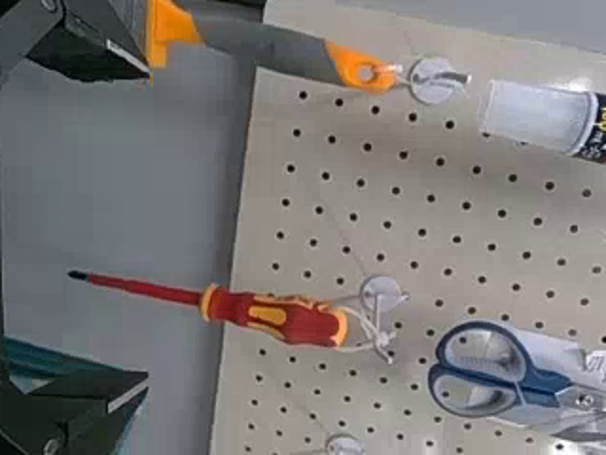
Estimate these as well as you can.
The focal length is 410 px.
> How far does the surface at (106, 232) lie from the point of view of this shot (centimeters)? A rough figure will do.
42 centimeters
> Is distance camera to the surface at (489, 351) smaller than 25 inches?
yes
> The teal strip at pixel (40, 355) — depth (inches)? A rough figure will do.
10 inches
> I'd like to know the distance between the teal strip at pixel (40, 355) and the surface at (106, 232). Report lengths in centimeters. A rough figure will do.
19 centimeters
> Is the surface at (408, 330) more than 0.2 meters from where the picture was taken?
yes
